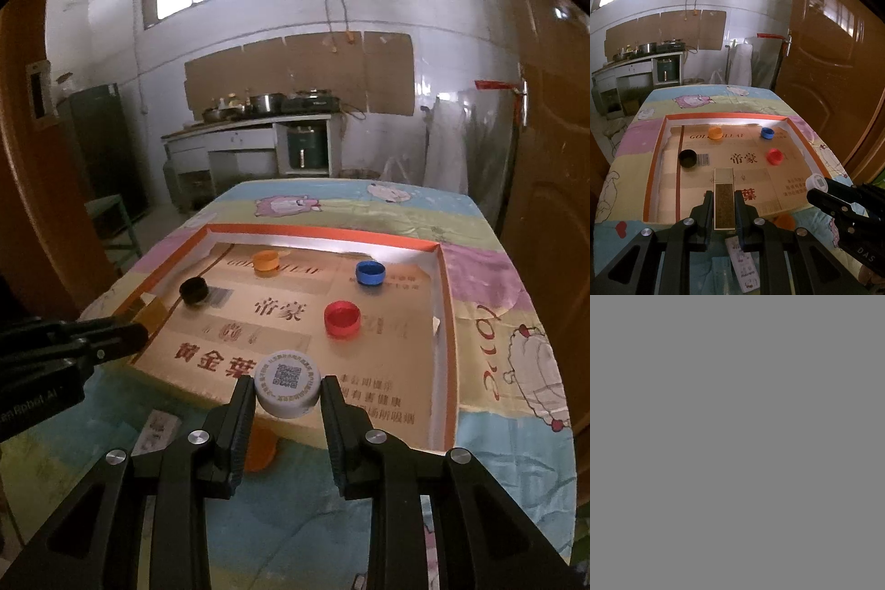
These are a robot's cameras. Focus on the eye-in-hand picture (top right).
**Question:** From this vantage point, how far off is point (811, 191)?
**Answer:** 5.2 inches

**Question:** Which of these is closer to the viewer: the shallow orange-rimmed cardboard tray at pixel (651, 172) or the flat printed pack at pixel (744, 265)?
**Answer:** The flat printed pack

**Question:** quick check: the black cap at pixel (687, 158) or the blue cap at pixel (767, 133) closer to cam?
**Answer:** The black cap

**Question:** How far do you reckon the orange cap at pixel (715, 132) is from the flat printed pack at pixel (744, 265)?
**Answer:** 9.3 inches

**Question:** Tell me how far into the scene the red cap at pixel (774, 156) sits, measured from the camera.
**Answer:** 9.8 inches

